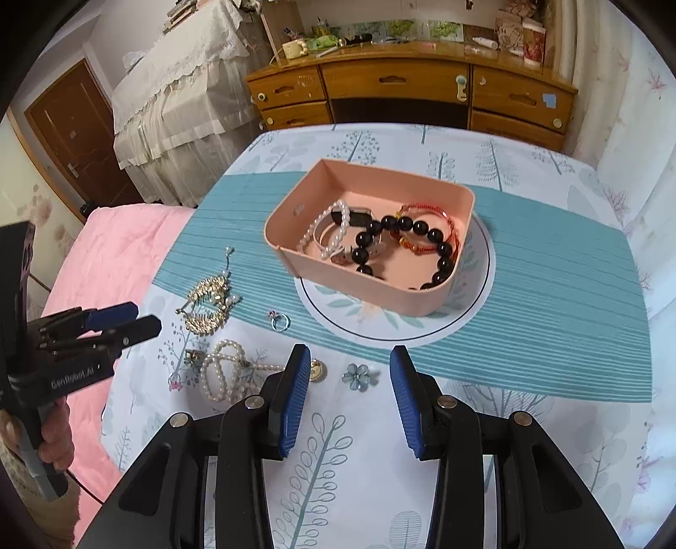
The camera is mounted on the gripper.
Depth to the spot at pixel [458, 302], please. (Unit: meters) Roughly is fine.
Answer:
0.21 meters
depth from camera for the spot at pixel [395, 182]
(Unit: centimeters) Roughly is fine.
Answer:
25 centimeters
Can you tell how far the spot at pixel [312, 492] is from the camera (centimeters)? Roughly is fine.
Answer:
16 centimeters
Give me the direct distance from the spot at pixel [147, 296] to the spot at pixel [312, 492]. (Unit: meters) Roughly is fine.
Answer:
0.34 meters
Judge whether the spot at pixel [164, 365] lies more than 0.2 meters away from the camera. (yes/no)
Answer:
yes
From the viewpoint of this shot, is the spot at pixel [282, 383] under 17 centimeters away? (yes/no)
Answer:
yes
